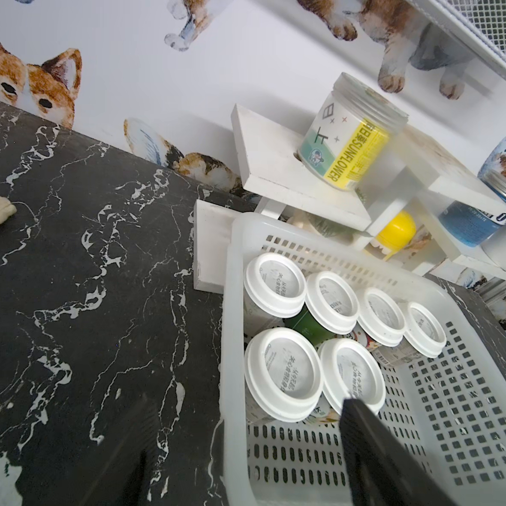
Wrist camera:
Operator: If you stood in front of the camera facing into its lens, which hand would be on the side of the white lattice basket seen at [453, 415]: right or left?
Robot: Left
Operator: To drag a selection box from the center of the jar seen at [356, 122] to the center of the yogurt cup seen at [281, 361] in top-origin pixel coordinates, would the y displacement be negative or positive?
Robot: Positive
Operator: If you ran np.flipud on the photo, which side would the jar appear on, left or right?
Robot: Right
